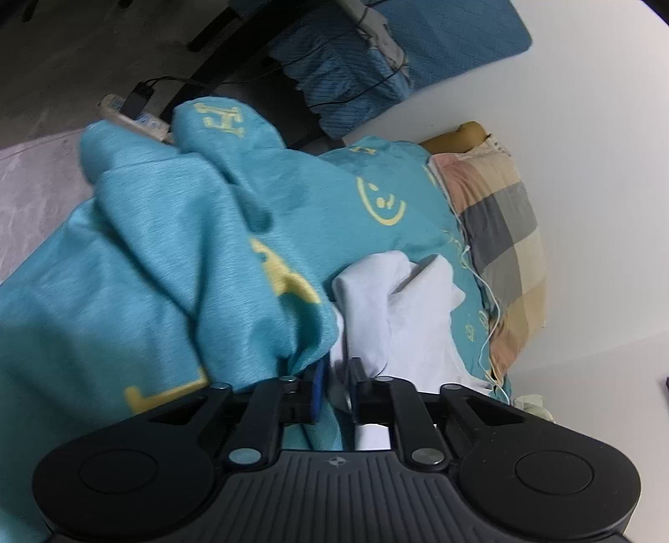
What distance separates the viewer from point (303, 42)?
57.2cm

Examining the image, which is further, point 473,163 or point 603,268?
point 603,268

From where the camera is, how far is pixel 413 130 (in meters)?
0.999

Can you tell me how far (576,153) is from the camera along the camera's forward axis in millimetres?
781

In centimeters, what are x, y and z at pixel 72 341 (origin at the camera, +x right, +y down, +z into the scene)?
(-9.7, 1.8, 8.2)

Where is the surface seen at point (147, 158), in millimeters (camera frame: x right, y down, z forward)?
(-90, -63, 118)

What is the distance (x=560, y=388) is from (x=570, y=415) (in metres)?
0.174

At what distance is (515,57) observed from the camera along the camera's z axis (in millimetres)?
719

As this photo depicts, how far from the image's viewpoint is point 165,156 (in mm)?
127

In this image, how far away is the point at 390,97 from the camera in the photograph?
0.641 meters

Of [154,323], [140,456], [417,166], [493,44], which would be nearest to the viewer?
[140,456]

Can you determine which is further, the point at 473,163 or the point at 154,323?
the point at 473,163

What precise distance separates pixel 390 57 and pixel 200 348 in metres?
0.754

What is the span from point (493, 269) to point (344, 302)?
0.749 metres

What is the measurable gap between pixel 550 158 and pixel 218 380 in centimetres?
118.7

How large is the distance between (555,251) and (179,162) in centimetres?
124.4

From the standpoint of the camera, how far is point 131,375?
3.81 inches

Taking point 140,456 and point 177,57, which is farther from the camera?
point 177,57

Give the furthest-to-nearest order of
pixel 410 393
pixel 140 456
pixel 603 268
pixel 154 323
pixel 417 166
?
pixel 603 268
pixel 417 166
pixel 154 323
pixel 410 393
pixel 140 456

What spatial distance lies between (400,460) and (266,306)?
0.088m

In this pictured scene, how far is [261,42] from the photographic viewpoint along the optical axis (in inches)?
15.88

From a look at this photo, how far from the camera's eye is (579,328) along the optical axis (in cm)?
105.8

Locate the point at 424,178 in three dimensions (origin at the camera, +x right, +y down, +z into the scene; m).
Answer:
(0.165, -0.215, 0.547)
